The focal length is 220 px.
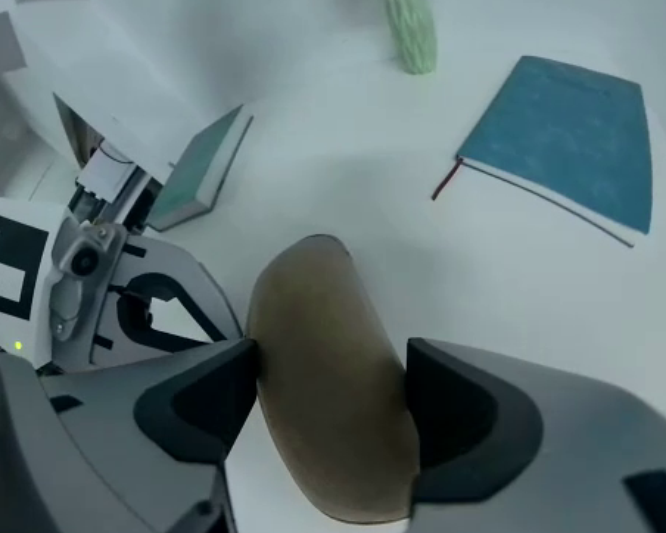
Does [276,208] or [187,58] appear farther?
[187,58]

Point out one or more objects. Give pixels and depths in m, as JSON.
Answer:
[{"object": "case", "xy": [327, 410], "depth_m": 0.081}]

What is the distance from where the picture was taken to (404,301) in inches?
5.89

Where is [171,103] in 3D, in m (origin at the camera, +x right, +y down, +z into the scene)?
(-0.488, -0.464, 0.466)

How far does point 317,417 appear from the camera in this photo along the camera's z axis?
0.082m

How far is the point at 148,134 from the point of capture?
0.461 meters

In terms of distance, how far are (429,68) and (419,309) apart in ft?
0.986

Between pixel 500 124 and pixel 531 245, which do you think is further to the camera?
pixel 500 124

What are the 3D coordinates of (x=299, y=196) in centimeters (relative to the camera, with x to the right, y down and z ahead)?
(-3.6, -7.5, 23.0)

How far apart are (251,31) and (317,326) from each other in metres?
0.497

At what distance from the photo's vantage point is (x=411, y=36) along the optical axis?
0.170 m

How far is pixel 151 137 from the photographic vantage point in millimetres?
470

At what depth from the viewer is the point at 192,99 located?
18.83 inches

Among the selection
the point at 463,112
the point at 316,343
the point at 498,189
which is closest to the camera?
the point at 316,343

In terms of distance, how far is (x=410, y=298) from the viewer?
0.148 meters

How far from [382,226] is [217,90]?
592 millimetres

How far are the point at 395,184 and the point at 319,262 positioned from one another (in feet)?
0.391

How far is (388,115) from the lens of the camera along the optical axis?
215 mm
